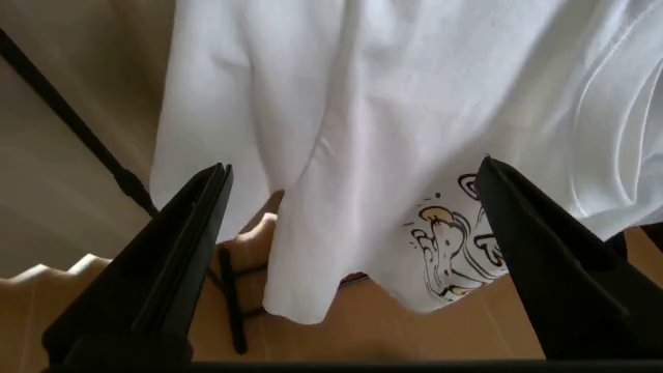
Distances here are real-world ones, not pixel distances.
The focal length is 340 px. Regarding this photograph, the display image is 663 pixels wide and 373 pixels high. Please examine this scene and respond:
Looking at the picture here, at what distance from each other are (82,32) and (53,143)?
33.1 centimetres

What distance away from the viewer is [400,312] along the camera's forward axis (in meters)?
1.29

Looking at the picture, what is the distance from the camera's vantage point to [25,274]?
1.38 metres

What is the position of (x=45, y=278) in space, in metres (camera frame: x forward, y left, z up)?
(1.372, 1.163, -0.383)

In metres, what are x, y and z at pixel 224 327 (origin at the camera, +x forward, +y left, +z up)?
(1.260, 0.395, -0.535)

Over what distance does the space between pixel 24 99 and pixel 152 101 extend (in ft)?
0.78

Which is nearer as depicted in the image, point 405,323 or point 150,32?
point 150,32

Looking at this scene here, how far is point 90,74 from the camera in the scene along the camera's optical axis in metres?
0.70

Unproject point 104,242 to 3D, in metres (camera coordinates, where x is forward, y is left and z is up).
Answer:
(1.266, 0.850, -0.220)

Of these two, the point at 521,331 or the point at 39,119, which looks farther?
the point at 521,331

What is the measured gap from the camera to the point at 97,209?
107.6 centimetres

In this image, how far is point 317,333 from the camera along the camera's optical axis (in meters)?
1.25

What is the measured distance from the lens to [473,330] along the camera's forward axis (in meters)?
1.26

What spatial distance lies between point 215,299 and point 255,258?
0.22 m

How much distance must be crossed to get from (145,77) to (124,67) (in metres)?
0.04

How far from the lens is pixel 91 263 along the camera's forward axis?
139.8 centimetres

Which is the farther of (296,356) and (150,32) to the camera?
(296,356)

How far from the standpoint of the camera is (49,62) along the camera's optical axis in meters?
0.65

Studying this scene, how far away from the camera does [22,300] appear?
4.340ft

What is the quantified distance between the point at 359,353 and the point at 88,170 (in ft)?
3.44

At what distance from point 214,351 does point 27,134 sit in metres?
0.89
